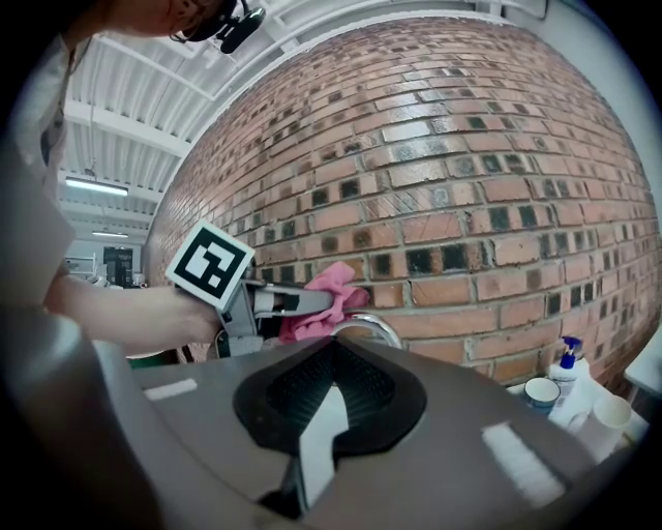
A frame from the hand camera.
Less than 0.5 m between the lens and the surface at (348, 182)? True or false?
true

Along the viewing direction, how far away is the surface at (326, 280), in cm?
approx. 22.2 cm

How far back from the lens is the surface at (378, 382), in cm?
approx. 6.5 cm

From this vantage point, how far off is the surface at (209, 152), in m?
approx. 0.771 m

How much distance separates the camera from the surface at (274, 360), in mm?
approx. 71 mm

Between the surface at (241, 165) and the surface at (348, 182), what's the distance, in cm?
approx. 51.6 cm

